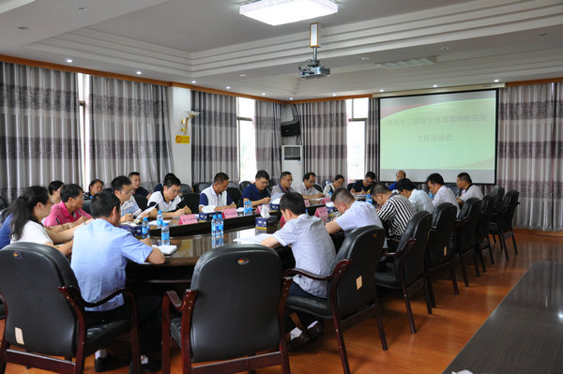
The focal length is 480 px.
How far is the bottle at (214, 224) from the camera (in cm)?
453.2
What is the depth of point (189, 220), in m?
5.541
